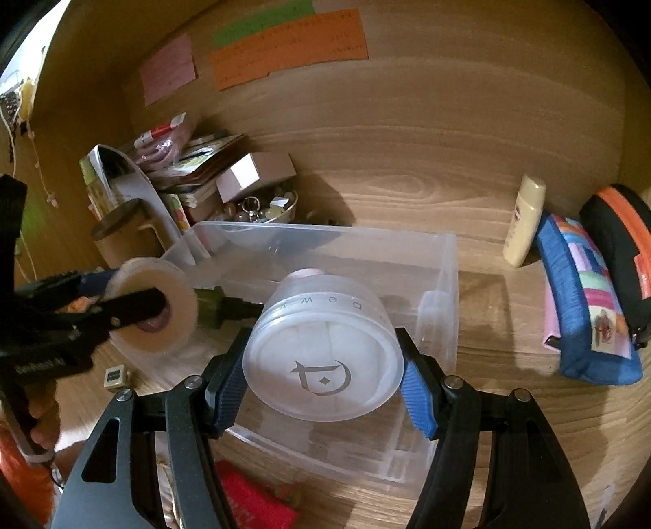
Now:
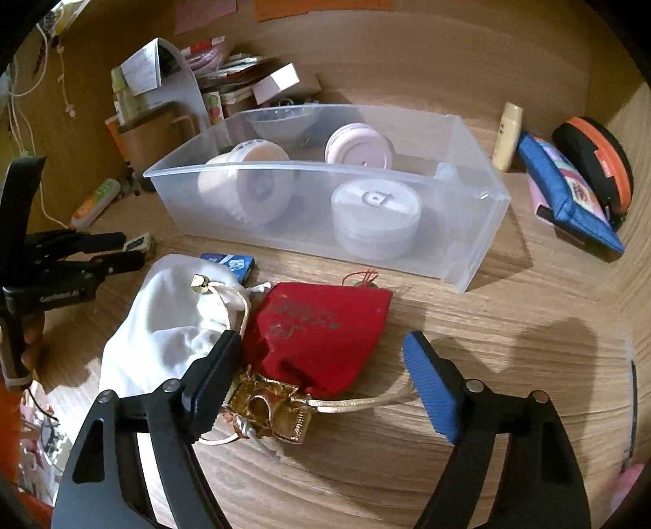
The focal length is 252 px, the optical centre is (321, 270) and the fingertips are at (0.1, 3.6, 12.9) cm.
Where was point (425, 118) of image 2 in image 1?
[413, 236]
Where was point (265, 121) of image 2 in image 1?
[230, 230]
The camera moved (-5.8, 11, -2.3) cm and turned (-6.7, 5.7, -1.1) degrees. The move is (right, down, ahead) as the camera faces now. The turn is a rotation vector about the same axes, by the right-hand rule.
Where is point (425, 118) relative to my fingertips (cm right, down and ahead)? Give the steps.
Match in image 1: (413, 236)
Lens distortion: too large to triangulate
Depth ≈ 20.2 cm
Right of the camera ≈ 10.3 cm
Down from the camera ≈ -15.2 cm
Offset = (right, down, depth) − fingertips = (10.3, -15.2, 20.2) − (0.1, 3.6, 12.9) = (10.2, -18.8, 7.3) cm
If I closed now, would that point be between the fingertips? no
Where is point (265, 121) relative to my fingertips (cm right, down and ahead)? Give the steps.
Match in image 1: (230, 230)
Lens distortion: too large to triangulate
Depth ≈ 25.6 cm
Right of the camera ≈ -6.7 cm
Down from the camera ≈ -17.7 cm
Offset = (right, down, depth) − fingertips = (-6.7, -17.7, 25.6) − (0.1, 3.6, 12.9) = (-6.8, -21.3, 12.7) cm
If I closed now, would that point be between the fingertips? no
